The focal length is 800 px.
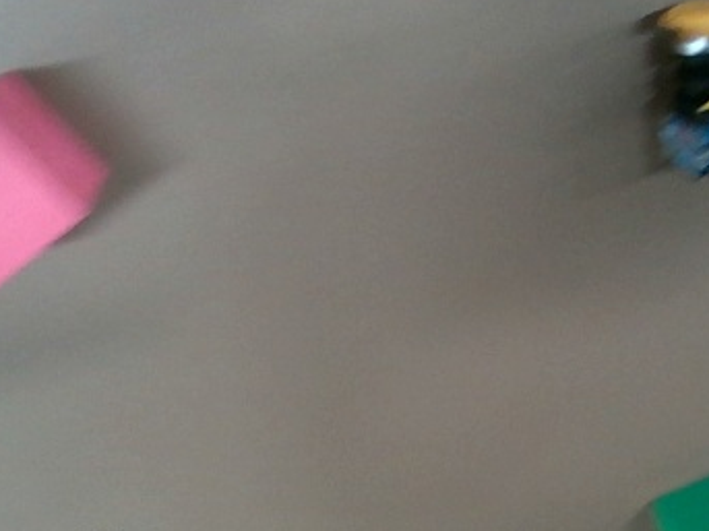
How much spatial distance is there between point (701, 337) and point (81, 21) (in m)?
0.367

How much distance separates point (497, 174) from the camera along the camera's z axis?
401mm

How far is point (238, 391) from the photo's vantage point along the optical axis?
43.3 cm

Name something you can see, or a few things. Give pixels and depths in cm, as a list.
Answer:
- button [707,89]: 36.7 cm

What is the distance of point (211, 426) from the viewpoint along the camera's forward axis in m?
0.440

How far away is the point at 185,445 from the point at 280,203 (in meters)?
0.149

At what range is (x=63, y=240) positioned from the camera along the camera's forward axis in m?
0.389

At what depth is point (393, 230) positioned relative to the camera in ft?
1.333

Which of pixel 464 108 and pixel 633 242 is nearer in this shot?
pixel 464 108

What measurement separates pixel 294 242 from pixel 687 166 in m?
0.208

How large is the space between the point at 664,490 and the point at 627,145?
23.7cm

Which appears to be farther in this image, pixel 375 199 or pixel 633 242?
pixel 633 242

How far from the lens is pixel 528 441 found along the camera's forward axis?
18.54 inches

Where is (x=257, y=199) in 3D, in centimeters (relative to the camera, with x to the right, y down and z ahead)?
(-4.6, -3.2, 39.1)

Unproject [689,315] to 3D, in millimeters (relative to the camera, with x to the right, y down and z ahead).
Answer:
(193, 29, 449)

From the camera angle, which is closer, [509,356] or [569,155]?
[569,155]

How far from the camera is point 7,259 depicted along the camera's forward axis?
0.328 m

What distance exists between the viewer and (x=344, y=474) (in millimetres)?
464
